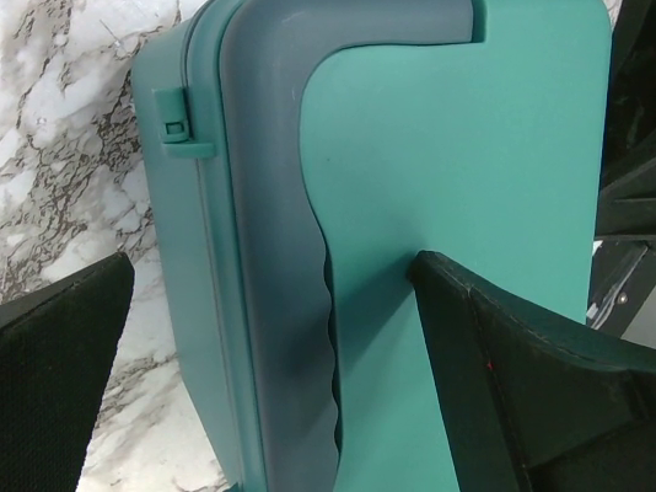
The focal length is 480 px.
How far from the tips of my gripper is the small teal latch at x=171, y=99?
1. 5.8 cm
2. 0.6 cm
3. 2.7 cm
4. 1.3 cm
1.
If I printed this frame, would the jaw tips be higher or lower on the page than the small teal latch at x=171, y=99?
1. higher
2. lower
2.
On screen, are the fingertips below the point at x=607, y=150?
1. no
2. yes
2.
